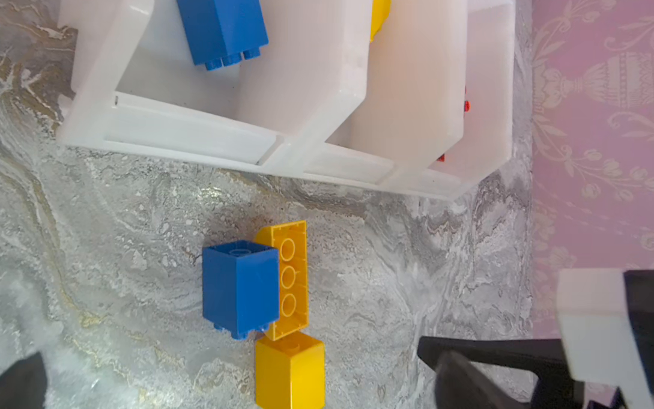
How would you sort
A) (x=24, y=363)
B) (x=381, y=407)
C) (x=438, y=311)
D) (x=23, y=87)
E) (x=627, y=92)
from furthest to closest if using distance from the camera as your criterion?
(x=627, y=92)
(x=438, y=311)
(x=381, y=407)
(x=23, y=87)
(x=24, y=363)

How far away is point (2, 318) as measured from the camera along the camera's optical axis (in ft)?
0.499

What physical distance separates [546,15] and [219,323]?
0.794m

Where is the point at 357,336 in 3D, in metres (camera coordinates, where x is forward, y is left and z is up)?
(0.366, -0.019, -0.099)

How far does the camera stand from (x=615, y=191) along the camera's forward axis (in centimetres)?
75.2

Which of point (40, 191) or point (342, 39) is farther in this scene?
point (342, 39)

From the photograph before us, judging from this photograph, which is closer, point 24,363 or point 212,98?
point 24,363

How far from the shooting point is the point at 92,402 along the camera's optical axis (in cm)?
18.8

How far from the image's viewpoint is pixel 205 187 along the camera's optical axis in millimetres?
229

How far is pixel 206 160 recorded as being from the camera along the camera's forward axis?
0.628 feet

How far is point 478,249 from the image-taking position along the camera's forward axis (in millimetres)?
574

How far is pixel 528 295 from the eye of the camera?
2.444 feet

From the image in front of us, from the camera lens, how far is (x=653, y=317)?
0.158 metres

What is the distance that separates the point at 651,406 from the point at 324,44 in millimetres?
174

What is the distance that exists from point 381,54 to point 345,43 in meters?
0.137

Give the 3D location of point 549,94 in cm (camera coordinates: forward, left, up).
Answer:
(78.5, -37.4, 18.7)

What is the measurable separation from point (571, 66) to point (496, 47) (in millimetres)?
456

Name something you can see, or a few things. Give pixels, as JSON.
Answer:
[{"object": "binned yellow brick", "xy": [379, 10]}]
